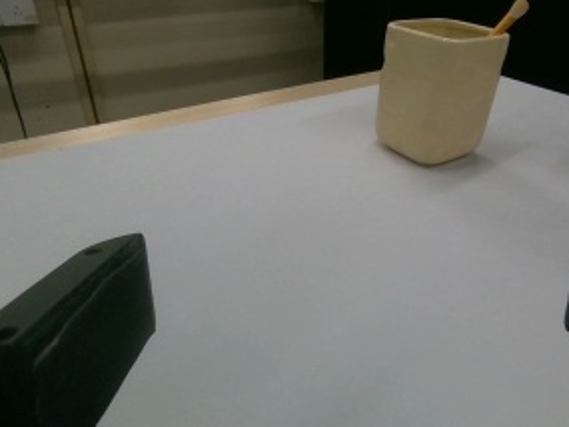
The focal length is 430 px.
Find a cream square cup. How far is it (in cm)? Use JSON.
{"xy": [440, 90], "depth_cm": 34.8}
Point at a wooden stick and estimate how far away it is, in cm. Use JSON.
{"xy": [510, 14], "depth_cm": 35.3}
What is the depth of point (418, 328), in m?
0.232
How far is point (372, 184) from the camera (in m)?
0.360
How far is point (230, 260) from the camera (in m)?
0.271
